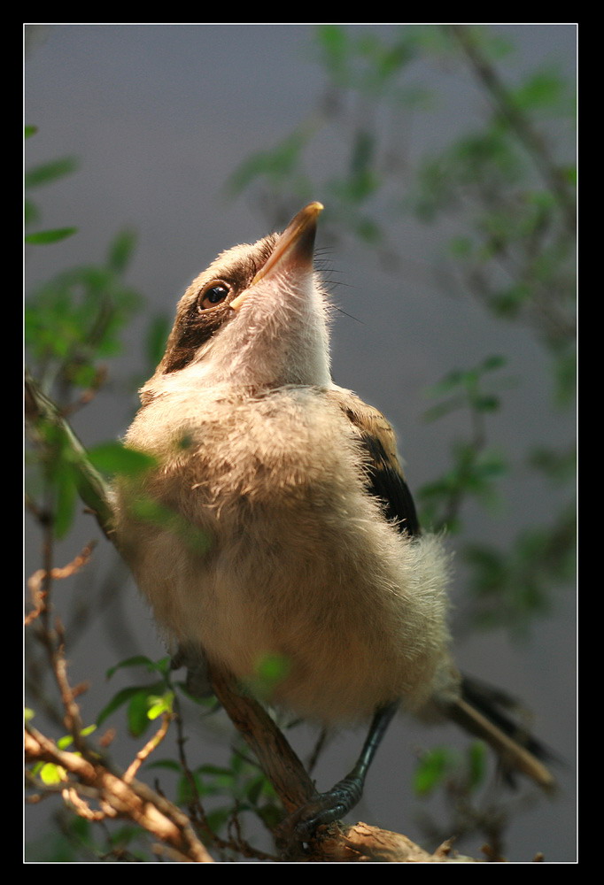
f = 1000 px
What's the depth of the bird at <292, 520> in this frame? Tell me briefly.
The estimated depth of the bird at <292, 520> from the camera is 16.6 cm.
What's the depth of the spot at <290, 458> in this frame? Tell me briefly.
The estimated depth of the spot at <290, 458> from the camera is 16.7 cm.
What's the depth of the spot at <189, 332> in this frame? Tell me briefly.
The estimated depth of the spot at <189, 332> from the camera is 18.8 cm.
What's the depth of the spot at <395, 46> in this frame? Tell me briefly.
The estimated depth of the spot at <395, 46> from the camera is 21.2 cm.
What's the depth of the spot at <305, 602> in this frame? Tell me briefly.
The estimated depth of the spot at <305, 602> from the camera is 17.0 cm.
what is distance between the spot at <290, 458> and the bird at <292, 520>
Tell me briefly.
The 3D distance between the spot at <290, 458> and the bird at <292, 520> comes to 1.0 cm.
